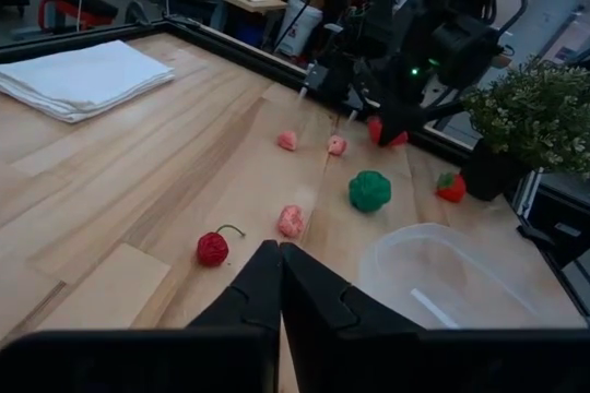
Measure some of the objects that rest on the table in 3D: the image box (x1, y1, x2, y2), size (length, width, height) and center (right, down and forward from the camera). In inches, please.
1. red cherry: [197, 225, 245, 266], [1.2, 1.0, 0.7], [-2.5, 1.7, 11.0] in

